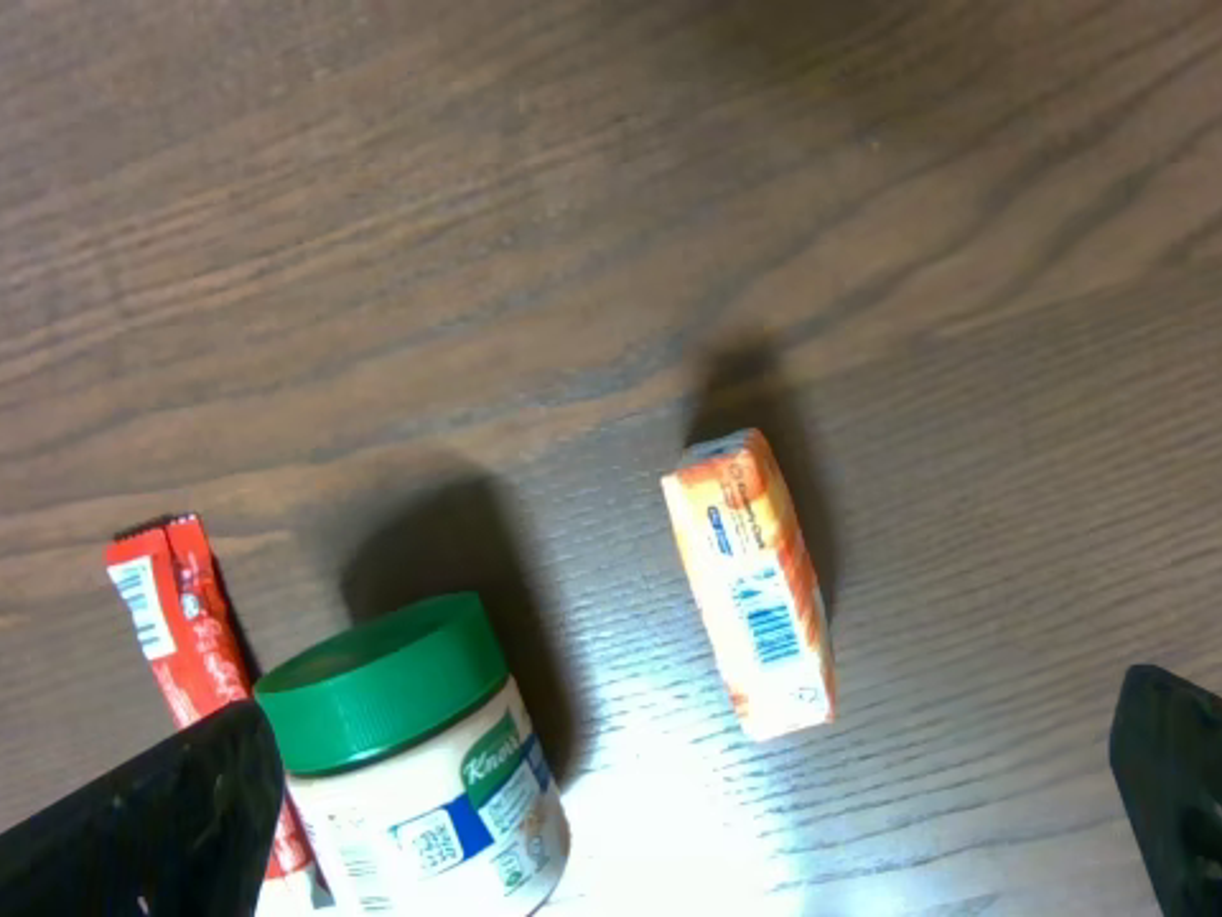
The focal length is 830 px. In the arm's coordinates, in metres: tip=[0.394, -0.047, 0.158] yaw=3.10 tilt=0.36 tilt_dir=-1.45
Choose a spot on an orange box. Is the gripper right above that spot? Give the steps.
Orange box: at (742, 546)
Spot straight below the gripper: (704, 560)
Gap right in the picture ≈ 0.010 m
Gap up in the picture ≈ 0.004 m
Picture right, in the arm's axes = (cos(yaw), sin(yaw)) = (cos(3.10), sin(3.10)) = (-0.999, 0.042)
Picture up, in the arm's axes = (-sin(yaw), cos(yaw)) = (-0.042, -0.999)
Move = gap right × picture right + gap up × picture up = 0.010 × (-0.999, 0.042) + 0.004 × (-0.042, -0.999) = (-0.010, -0.004) m
Target = tip + move = (0.394, -0.047) + (-0.010, -0.004) = (0.384, -0.051) m
Distance to move = √((-0.010)² + (-0.004)²) = 0.011 m
Lined up (within 0.02 m)? 0.011 < 0.02, so yes
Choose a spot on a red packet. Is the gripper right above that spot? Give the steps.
Red packet: at (159, 559)
Spot straight below the gripper: (704, 560)
Gap right in the picture ≈ -0.181 m
Gap up in the picture ≈ -0.014 m
Picture right, in the arm's axes = (cos(yaw), sin(yaw)) = (cos(3.10), sin(3.10)) = (-0.999, 0.042)
Picture up, in the arm's axes = (-sin(yaw), cos(yaw)) = (-0.042, -0.999)
Move = gap right × picture right + gap up × picture up = -0.181 × (-0.999, 0.042) + (-0.014) × (-0.042, -0.999) = (0.181, 0.006) m
Target = tip + move = (0.394, -0.047) + (0.181, 0.006) = (0.575, -0.041) m
Distance to move = √(0.181² + 0.006²) = 0.181 m
Lined up (within 0.02 m)? 0.181 ≥ 0.02, so no
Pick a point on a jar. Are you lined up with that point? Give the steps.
Jar: at (418, 778)
Spot straight below the gripper: (704, 560)
Gap right in the picture ≈ -0.072 m
Gap up in the picture ≈ -0.056 m
Picture right, in the arm's axes = (cos(yaw), sin(yaw)) = (cos(3.10), sin(3.10)) = (-0.999, 0.042)
Picture up, in the arm's axes = (-sin(yaw), cos(yaw)) = (-0.042, -0.999)
Move = gap right × picture right + gap up × picture up = -0.072 × (-0.999, 0.042) + (-0.056) × (-0.042, -0.999) = (0.074, 0.053) m
Target = tip + move = (0.394, -0.047) + (0.074, 0.053) = (0.468, 0.006) m
Distance to move = √(0.074² + 0.053²) = 0.091 m
Lined up (within 0.02 m)? 0.091 ≥ 0.02, so no
